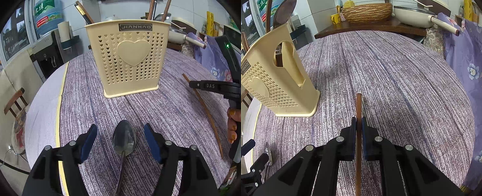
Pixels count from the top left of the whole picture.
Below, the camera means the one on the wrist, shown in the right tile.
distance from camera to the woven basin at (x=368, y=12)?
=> Approx. 43.6cm
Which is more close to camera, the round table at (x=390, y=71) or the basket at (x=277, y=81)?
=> The basket
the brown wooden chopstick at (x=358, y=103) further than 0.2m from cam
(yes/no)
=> No
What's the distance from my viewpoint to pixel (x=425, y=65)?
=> Approx. 20.5cm
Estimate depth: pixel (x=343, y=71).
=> Approx. 22.7cm
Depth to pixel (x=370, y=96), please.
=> Approx. 17.5cm
